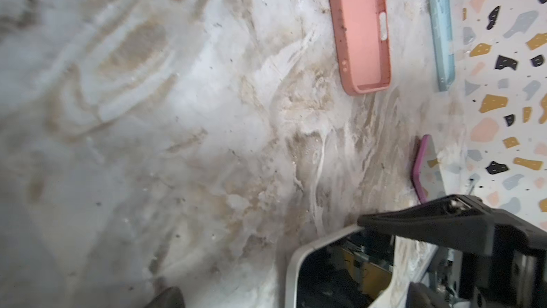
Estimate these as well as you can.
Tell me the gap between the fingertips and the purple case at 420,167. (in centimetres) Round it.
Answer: 25
